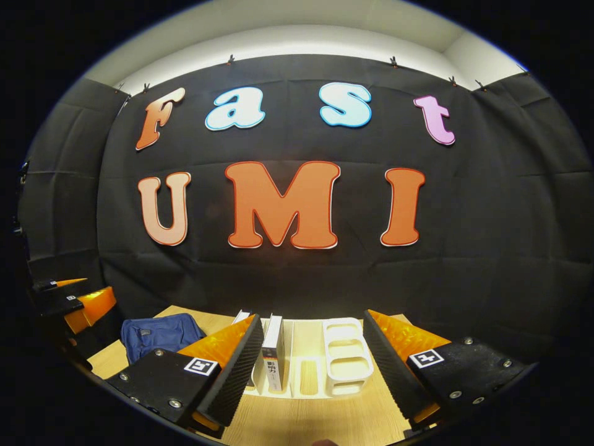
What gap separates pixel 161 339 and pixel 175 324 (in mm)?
92

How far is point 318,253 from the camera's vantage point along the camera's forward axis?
26.12 inches

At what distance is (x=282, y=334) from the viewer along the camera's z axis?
43.8 centimetres

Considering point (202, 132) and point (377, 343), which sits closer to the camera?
point (377, 343)

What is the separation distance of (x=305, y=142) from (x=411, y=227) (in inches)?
20.04

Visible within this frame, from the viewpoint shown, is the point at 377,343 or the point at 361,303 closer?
the point at 377,343

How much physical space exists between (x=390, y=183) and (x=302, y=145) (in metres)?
0.337

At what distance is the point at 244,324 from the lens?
12.5cm

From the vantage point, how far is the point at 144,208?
610 millimetres

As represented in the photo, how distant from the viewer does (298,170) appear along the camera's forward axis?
616mm

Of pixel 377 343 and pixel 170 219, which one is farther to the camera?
pixel 170 219

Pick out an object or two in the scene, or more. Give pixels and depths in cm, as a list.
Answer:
- white bookshelf [347,359]: 37.4 cm

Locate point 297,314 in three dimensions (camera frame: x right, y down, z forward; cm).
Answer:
(0.1, 40.9, 70.5)

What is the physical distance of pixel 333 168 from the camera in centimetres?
61.6

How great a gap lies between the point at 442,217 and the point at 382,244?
0.307 meters

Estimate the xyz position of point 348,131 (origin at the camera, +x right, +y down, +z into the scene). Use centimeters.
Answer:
(17.4, -36.0, 60.5)

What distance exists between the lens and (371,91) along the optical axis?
584 mm

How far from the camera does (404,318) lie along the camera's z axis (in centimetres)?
70.3
